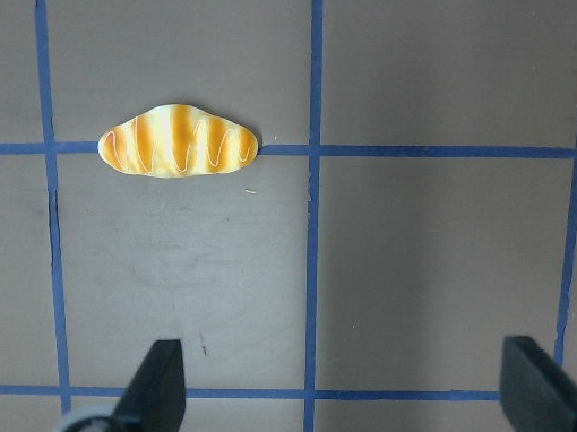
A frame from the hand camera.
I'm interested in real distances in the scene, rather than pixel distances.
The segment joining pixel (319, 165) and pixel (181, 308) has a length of 188 millimetres.
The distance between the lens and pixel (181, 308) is 506 millimetres.
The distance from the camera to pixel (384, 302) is 498 millimetres.
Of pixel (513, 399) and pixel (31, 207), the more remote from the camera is pixel (31, 207).
